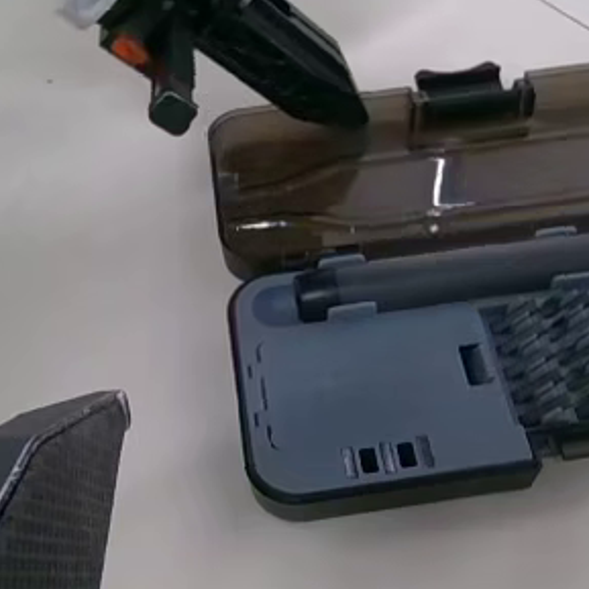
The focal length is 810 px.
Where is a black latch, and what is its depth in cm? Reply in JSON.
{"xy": [469, 94], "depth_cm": 30.6}
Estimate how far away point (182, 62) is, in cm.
25.5
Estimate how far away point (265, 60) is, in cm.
27.4
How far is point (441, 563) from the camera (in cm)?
22.1
